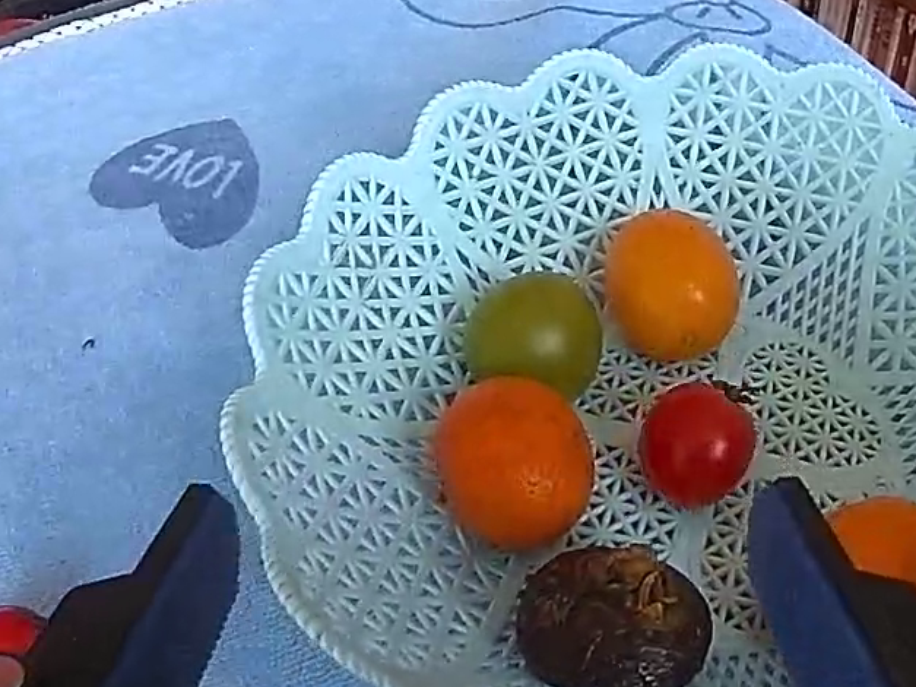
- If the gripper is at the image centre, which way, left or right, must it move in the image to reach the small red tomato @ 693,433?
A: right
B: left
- A
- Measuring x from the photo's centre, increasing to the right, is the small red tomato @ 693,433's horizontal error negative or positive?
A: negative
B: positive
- B
